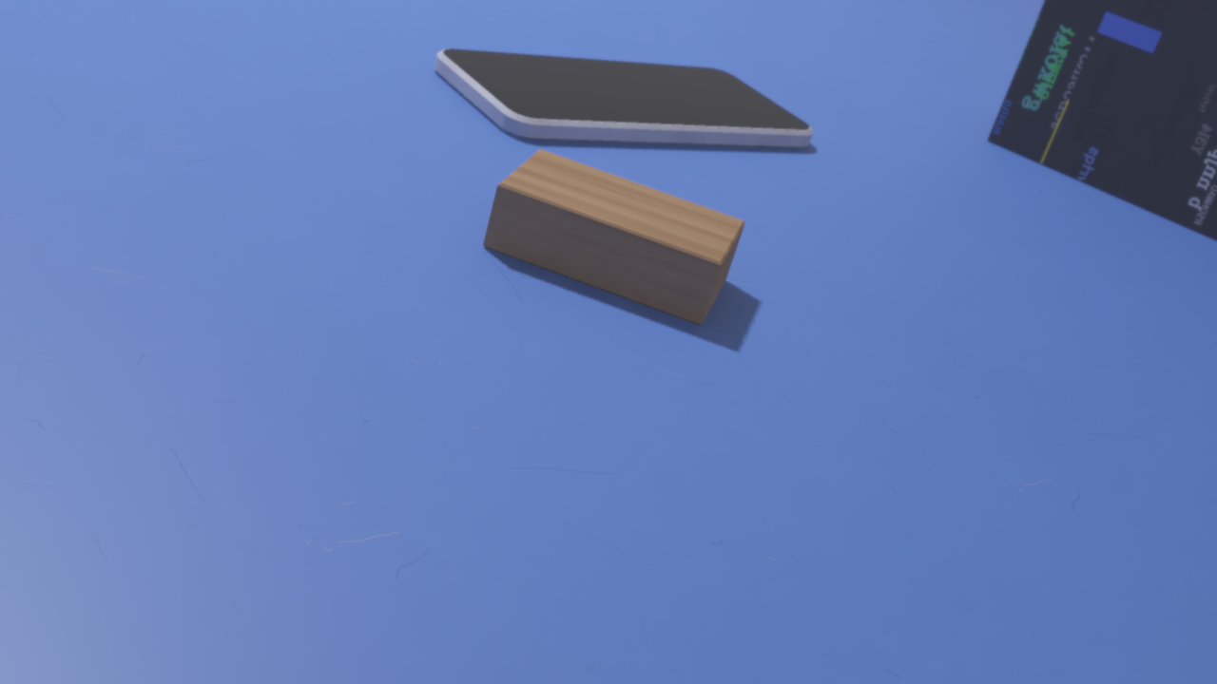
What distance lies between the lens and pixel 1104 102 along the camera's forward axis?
61.8 cm

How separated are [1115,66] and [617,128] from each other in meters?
0.250

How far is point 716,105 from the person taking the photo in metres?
0.558

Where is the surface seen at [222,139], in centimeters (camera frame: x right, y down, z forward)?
(-11.8, -6.2, 41.9)

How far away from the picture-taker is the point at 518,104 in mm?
495

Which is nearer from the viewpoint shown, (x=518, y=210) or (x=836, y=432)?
(x=836, y=432)

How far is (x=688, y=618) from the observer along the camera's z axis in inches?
10.71

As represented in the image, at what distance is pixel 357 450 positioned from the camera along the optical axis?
29.3cm

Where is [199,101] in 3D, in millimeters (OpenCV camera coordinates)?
(-131, -77, 441)

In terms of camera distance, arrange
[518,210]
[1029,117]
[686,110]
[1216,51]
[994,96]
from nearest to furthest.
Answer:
[518,210]
[686,110]
[1216,51]
[1029,117]
[994,96]

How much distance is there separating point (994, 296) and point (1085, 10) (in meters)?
0.208

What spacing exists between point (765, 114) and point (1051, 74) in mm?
154

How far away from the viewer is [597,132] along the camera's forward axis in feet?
1.646

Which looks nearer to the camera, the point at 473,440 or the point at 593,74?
the point at 473,440

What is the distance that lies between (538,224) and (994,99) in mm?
421

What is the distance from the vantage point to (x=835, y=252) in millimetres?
471

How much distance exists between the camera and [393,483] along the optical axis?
11.26 inches

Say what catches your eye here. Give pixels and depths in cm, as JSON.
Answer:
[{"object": "phone", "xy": [618, 101], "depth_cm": 52.9}]
